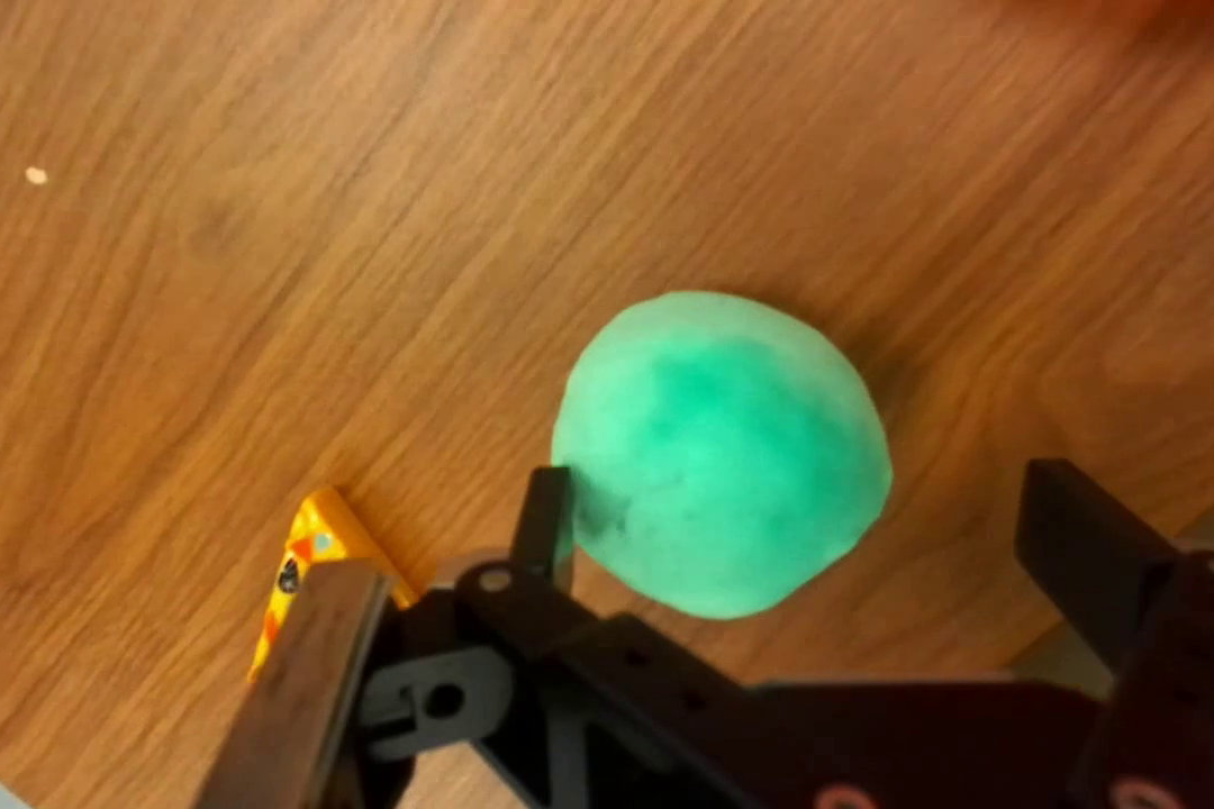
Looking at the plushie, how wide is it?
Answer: 6.8 cm.
